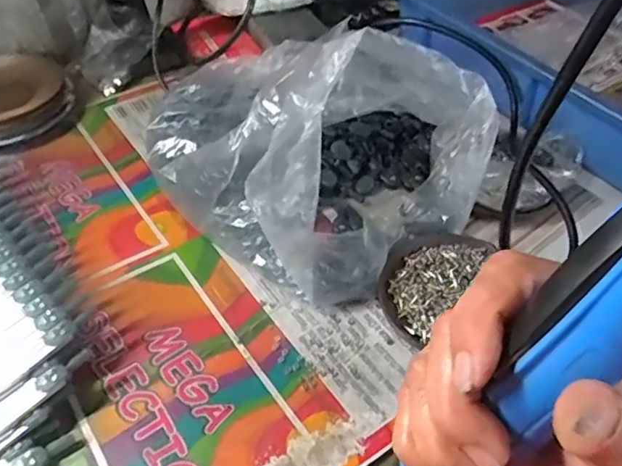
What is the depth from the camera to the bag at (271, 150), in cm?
46.1
